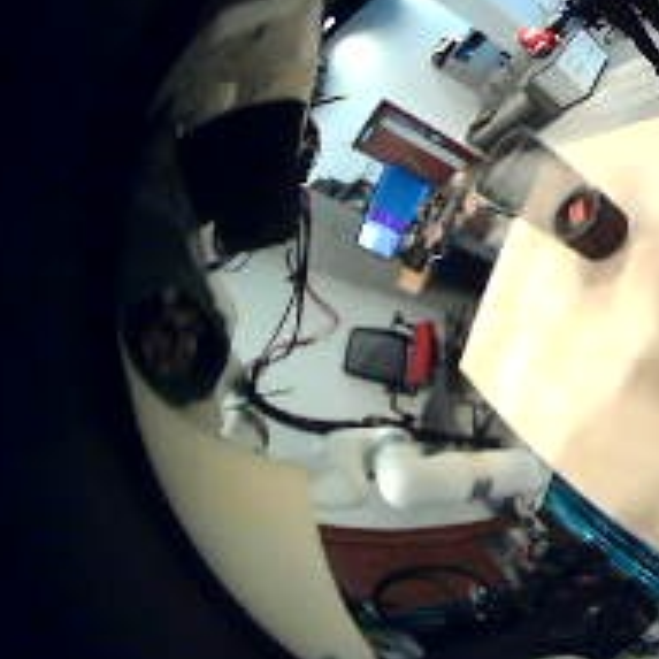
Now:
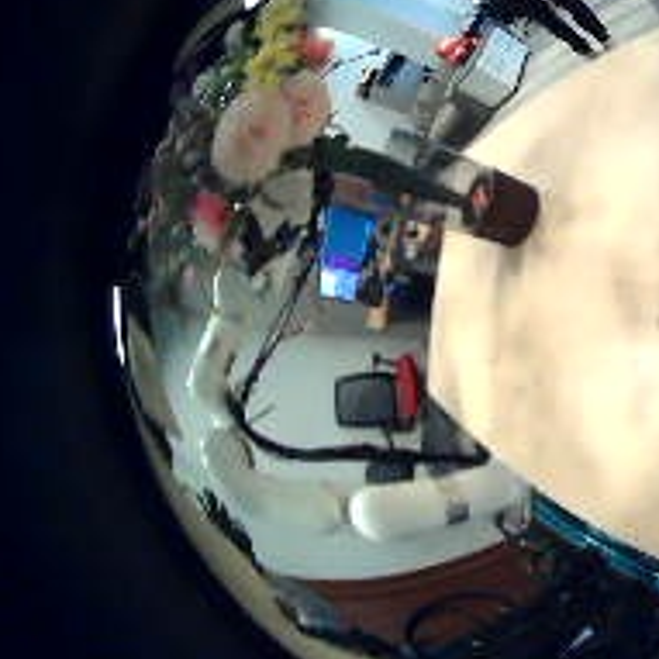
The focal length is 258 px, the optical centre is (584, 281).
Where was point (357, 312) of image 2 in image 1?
[387, 268]
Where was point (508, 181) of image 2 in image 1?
[607, 203]
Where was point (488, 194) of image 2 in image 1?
[589, 212]
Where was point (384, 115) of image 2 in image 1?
[454, 88]
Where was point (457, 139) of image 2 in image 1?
[520, 129]
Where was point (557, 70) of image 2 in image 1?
[632, 85]
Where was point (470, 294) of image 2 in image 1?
[532, 291]
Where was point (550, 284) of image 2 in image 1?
[622, 305]
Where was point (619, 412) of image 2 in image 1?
out of view
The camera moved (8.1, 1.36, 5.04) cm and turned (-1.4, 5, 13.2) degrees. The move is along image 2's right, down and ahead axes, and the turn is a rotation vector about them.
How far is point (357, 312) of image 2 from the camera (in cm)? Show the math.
Same point in image 1: (387, 268)
Lens distortion: too large to triangulate
Depth ≈ 199.6 cm
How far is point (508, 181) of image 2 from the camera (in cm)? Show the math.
Same point in image 1: (607, 203)
Lens distortion: too large to triangulate
Depth ≈ 37.9 cm
